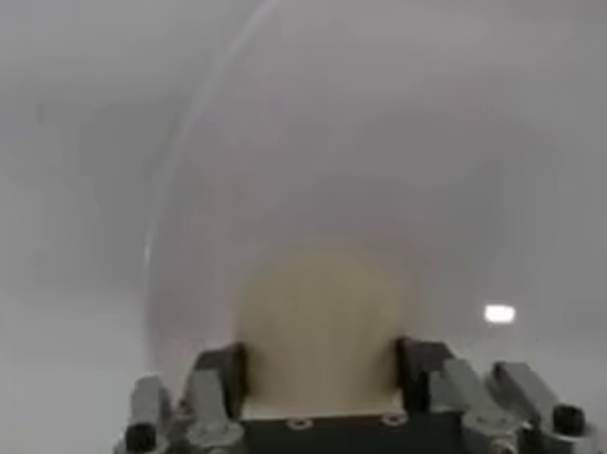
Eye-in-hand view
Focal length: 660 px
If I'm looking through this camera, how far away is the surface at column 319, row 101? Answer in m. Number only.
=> 0.249
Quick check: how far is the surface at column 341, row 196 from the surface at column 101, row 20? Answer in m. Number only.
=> 0.116
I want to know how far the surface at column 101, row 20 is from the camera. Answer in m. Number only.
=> 0.253
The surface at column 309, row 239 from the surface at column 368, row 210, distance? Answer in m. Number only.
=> 0.026
